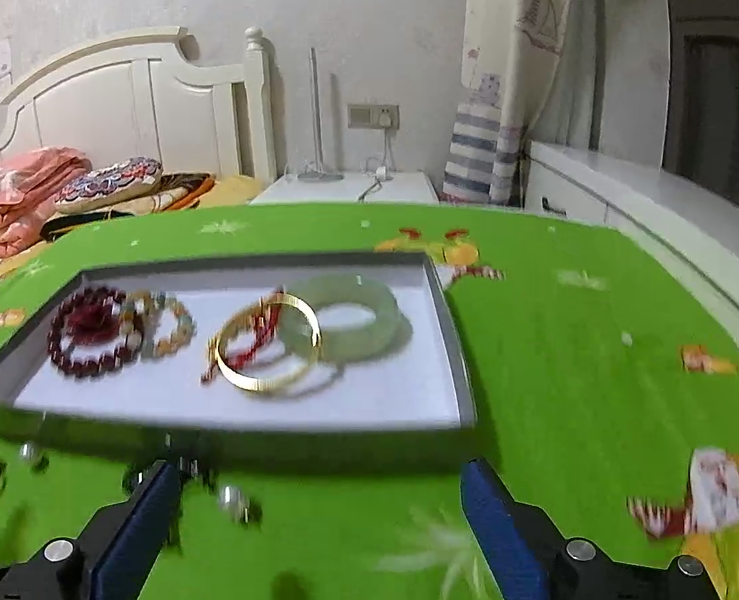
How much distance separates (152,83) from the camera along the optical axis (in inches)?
48.15

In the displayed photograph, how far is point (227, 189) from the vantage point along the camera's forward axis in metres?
1.253

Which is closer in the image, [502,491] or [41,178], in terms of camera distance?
[502,491]

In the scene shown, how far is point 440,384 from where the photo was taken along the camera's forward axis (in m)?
0.216

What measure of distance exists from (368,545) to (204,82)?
1502 mm

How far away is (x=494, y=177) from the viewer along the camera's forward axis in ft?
3.012

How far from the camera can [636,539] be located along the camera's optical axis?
5.13 inches

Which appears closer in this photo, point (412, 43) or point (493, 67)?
point (493, 67)

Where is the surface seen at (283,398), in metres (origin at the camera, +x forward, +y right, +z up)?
(0.208, -0.044, -0.051)

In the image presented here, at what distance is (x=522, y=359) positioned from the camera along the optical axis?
240 millimetres

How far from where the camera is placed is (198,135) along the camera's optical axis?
1.331 metres

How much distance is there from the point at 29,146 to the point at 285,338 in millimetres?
1928

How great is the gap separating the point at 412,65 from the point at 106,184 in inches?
40.16

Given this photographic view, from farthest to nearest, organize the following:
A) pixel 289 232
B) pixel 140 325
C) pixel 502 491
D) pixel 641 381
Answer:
pixel 289 232 > pixel 140 325 > pixel 641 381 > pixel 502 491

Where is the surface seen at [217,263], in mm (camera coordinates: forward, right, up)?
(300, -114, 29)

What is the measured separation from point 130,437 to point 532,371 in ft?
0.713

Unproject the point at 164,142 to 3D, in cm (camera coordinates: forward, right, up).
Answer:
(134.3, -73.7, 61.5)

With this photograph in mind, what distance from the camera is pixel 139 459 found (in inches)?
6.58

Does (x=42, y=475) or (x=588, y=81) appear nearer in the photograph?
(x=42, y=475)

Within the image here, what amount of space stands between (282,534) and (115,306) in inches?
8.38

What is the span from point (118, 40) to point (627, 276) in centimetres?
166.8

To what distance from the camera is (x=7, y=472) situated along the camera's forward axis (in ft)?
0.483

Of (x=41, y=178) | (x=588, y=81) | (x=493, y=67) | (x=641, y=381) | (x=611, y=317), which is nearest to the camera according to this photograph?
(x=641, y=381)
